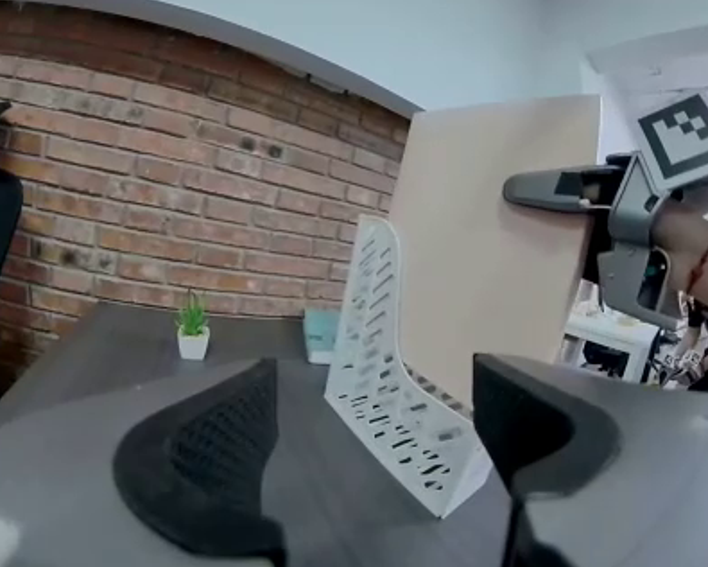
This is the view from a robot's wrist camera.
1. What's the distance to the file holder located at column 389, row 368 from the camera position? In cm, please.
32.2
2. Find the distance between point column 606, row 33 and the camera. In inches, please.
24.7
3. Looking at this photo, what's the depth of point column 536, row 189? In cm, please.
18.1
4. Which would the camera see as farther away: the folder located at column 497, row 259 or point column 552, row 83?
point column 552, row 83
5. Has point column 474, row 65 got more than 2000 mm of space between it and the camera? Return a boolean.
False
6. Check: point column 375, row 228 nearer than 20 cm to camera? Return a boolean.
False
